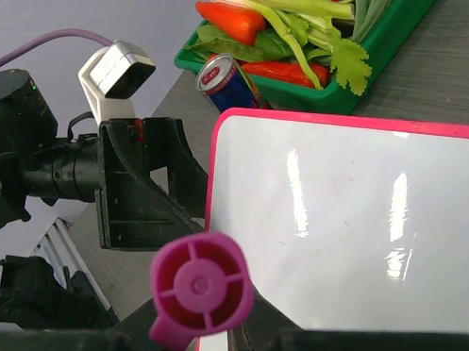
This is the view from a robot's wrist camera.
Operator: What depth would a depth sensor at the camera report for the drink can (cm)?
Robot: 39
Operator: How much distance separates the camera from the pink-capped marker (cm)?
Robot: 6
